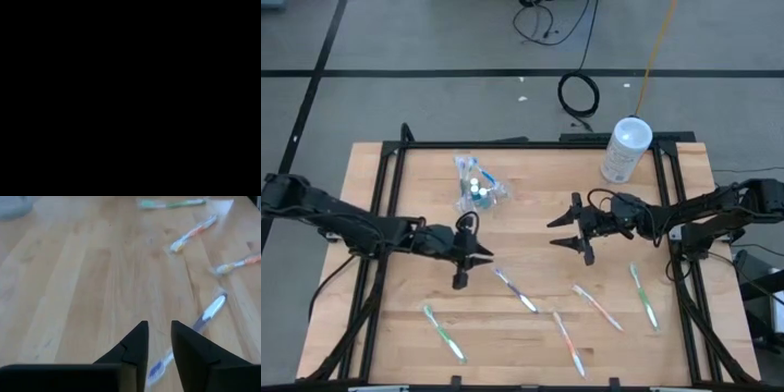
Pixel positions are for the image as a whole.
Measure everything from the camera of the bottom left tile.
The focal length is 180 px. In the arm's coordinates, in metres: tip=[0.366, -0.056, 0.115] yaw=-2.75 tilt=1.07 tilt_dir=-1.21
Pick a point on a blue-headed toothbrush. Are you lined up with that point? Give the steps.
Blue-headed toothbrush: pixel (206, 312)
Where the gripper would land if lowered vertically: (146, 381)
Error right in the picture ≈ 0.087 m
Error up in the picture ≈ 0.090 m
Picture right, in the arm's axes = (cos(yaw), sin(yaw)) = (cos(-2.75), sin(-2.75)) = (-0.924, -0.382)
Picture up, in the arm's axes = (-sin(yaw), cos(yaw)) = (0.382, -0.924)
Move = error right × picture right + error up × picture up = 0.087 × (-0.924, -0.382) + 0.090 × (0.382, -0.924) = (-0.046, -0.116) m
Target = tip + move = (0.366, -0.056) + (-0.046, -0.116) = (0.320, -0.172) m
Distance to move = √((-0.046)² + (-0.116)²) = 0.125 m
Lined up (within 0.02 m)? 0.125 ≥ 0.02, so no
